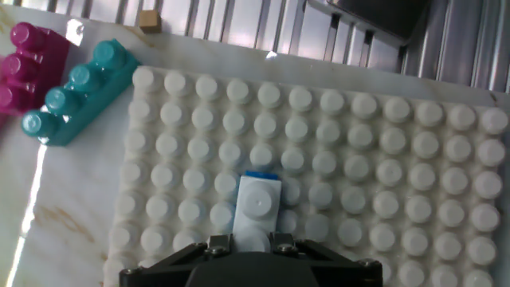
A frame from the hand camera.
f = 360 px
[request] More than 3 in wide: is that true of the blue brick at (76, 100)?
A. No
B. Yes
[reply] A. No
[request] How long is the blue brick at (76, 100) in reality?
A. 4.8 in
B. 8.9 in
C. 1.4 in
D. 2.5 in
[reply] A. 4.8 in
